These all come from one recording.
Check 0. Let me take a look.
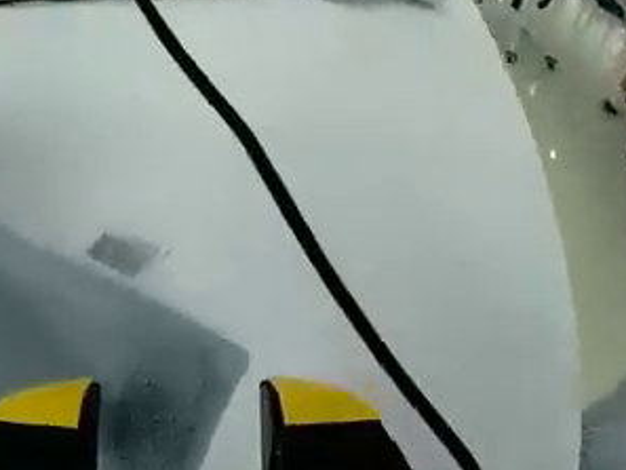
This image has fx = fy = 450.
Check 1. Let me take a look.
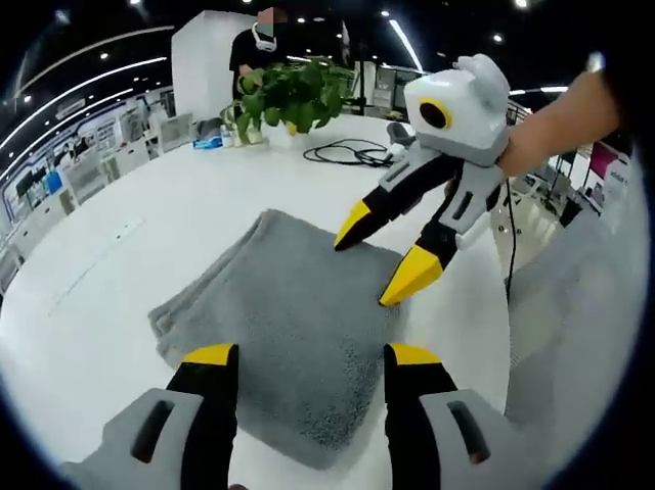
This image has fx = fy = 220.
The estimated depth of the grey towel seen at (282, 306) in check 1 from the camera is 16.5 cm.
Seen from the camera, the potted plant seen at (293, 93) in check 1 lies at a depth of 46.5 cm.
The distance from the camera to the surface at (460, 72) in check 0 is 30.0 cm.
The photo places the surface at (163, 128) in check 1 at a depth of 167.5 cm.
